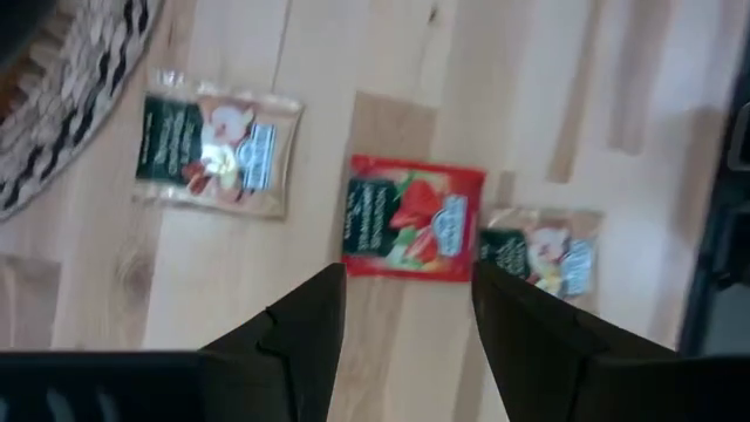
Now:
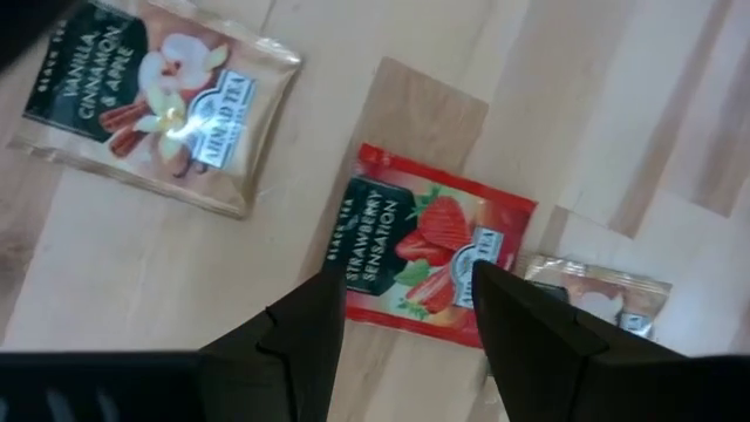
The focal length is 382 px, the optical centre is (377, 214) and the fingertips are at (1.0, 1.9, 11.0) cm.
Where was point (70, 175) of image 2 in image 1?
[168, 212]
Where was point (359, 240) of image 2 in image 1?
[363, 222]
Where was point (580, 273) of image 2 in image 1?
[531, 216]
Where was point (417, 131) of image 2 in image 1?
[390, 138]
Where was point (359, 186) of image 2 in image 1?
[356, 185]
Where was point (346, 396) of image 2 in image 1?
[375, 334]
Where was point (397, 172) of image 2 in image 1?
[381, 169]
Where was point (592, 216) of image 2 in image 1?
[532, 174]
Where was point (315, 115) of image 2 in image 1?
[318, 141]
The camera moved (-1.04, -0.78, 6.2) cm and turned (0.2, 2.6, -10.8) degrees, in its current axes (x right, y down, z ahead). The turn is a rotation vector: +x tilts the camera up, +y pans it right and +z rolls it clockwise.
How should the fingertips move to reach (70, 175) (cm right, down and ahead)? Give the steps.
Same point in image 1: (168, 212)
Lens distortion: small
Corrected for the turn = (168, 212) rotated by (-0.2, -2.6, 10.8) degrees = (149, 171)
Parallax in x = 149 - 70 = 79 px
Pixels from centre = 149 - 377 = -228 px
Depth = (focal length × move right - pixels from centre × move ahead) / parallax = (382 × (-1.04) - (-228) × 6.2) / 79 = (-397.28 - (-1413.6)) / 79 = 1016.32 / 79 = 12.9 cm
Right of the camera = (x - centre x) × depth / focal length = (70 - 377) × 12.9 / 382 = -10.4 cm
Down from the camera = (y - centre y) × depth / focal length = (175 - 214) × 12.9 / 382 = -1.3 cm
From the fingertips = (right, down, depth) - fingertips = (-10.4, -1.3, 12.9) - (1.0, 1.9, 11.0) = (-11.4, -3.2, 1.9) cm
Between the fingers? no
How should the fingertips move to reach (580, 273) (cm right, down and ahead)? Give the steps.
Same point in image 1: (531, 216)
Lens distortion: small
Corrected for the turn = (531, 216) rotated by (-0.2, -2.6, 10.8) degrees = (508, 244)
Parallax in x = 508 - 580 = -72 px
Pixels from centre = 508 - 377 = 131 px
Depth = (focal length × move right - pixels from centre × move ahead) / parallax = (382 × (-1.04) - 131 × 6.2) / (-72) = (-397.28 - 812.2) / (-72) = -1209.48 / (-72) = 16.8 cm
Right of the camera = (x - centre x) × depth / focal length = (580 - 377) × 16.8 / 382 = 8.9 cm
Down from the camera = (y - centre y) × depth / focal length = (273 - 214) × 16.8 / 382 = 2.6 cm
From the fingertips = (right, down, depth) - fingertips = (8.9, 2.6, 16.8) - (1.0, 1.9, 11.0) = (7.9, 0.7, 5.8) cm
Between the fingers? no
